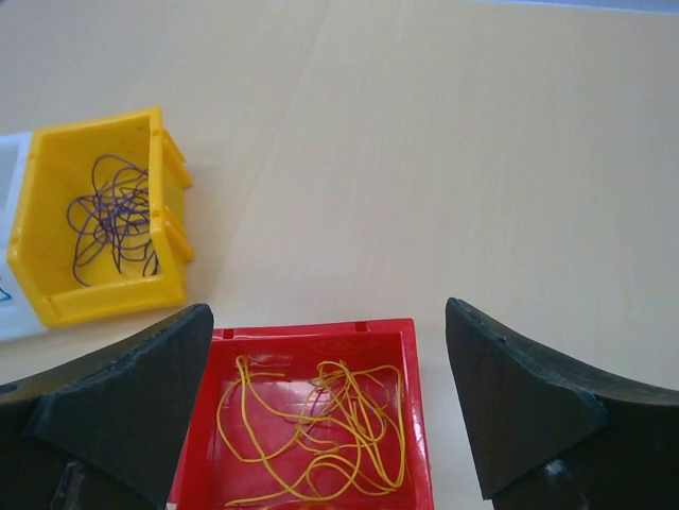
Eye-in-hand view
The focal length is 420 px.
Q1. What's the distance to the point at (91, 166) from the camera position in centimeters?
A1. 41.4 cm

Q2. Estimate how far the point at (306, 479) lies from the point at (507, 259) in the physical scene. (Unit: centimeters)
A2. 24.7 cm

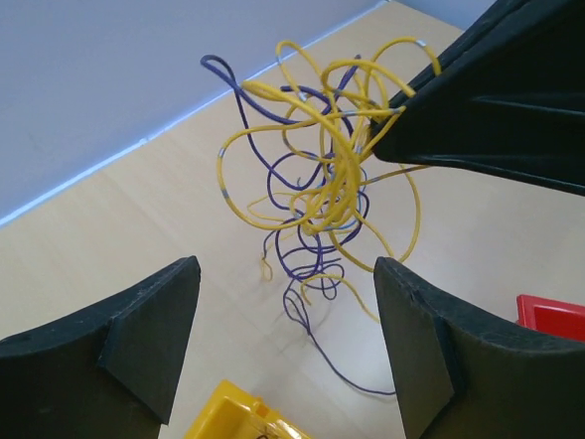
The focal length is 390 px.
Q3. What's the distance to the point at (421, 87) from the camera position in centimeters?
A3. 12.1 cm

Q4. Estimate how far the point at (192, 37) lies from the point at (430, 44) in the physical scene. (Unit: centimeters)
A4. 38.7 cm

